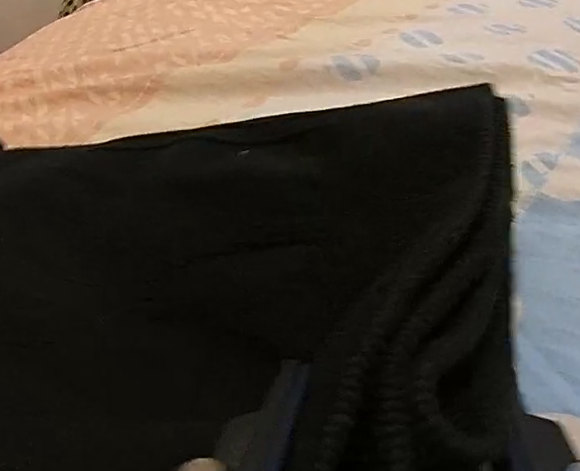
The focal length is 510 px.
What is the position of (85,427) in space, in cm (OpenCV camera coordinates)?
(-5.8, 5.1, 12.4)

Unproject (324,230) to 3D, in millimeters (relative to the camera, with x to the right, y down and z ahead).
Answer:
(10, -1, 150)

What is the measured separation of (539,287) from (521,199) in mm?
43

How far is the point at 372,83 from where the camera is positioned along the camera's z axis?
0.835 ft

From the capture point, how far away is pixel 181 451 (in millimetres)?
117

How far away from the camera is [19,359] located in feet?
0.455

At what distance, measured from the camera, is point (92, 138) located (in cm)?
26.9

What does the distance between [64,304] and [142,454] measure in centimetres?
5.9

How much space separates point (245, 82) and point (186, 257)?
0.152m

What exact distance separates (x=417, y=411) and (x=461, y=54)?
229mm

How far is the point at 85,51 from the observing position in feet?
1.246

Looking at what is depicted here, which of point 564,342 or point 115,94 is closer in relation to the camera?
point 564,342

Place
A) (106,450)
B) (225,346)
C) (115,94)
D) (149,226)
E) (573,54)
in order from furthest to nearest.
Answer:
1. (115,94)
2. (573,54)
3. (149,226)
4. (225,346)
5. (106,450)

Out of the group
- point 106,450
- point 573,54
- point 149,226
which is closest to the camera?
point 106,450

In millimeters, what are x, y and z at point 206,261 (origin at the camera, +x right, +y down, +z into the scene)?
(-26, 8, 156)

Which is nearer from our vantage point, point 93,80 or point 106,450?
point 106,450

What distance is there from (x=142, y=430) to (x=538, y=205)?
0.150 m

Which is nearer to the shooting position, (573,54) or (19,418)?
(19,418)

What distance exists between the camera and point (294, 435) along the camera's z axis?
9.3 centimetres

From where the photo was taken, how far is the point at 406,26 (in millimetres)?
311

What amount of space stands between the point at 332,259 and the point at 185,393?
0.183ft

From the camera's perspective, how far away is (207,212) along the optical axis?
0.167 m

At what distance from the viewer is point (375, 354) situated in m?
0.104
